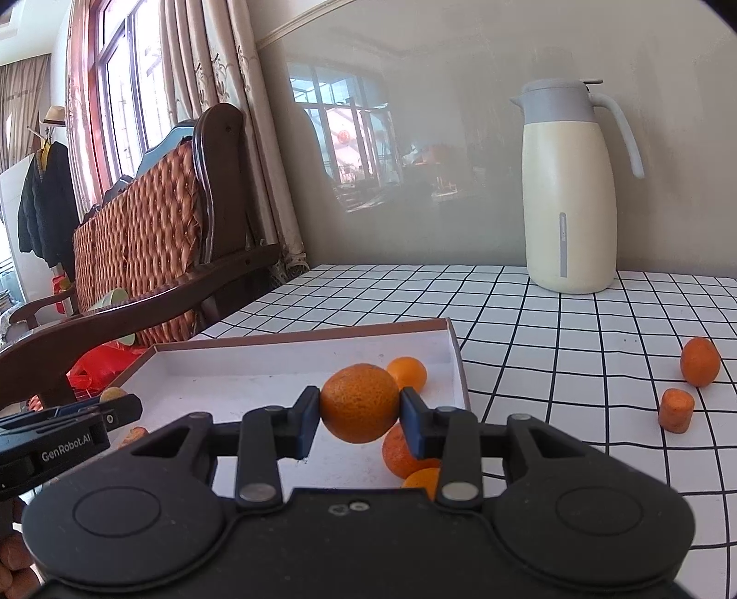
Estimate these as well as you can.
Operator: i need the depth for the point at (227, 440)
Robot: 8.6cm
Operator: From the camera, how far is the point at (581, 268)?
Robot: 35.5cm
Operator: Guess how far the point at (429, 154) is from the lens.
Robot: 53.6cm
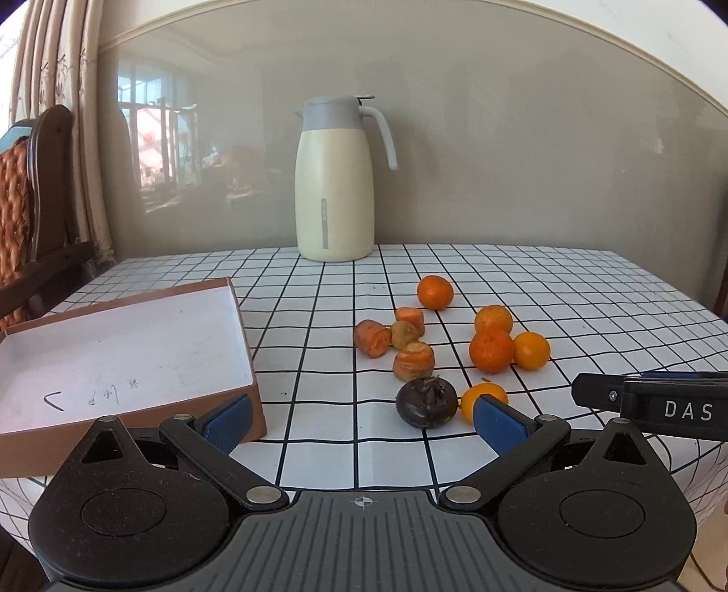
Operator: i need the depth for the point at (610, 433)
Robot: 7.3cm
Operator: From the camera, how far is the point at (196, 294)?
Robot: 35.1cm
Operator: Guess how far the point at (89, 367) is from the lens.
Robot: 26.9cm
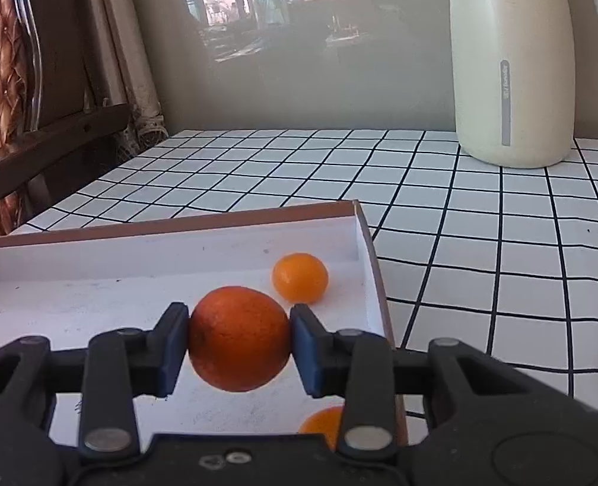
Operator: i need the depth for the point at (4, 372)
Robot: 7.4cm
Operator: From the camera, how far is the point at (152, 388)?
Robot: 9.2cm
Operator: Guess how far the point at (223, 324) is from the lens.
Robot: 12.2cm
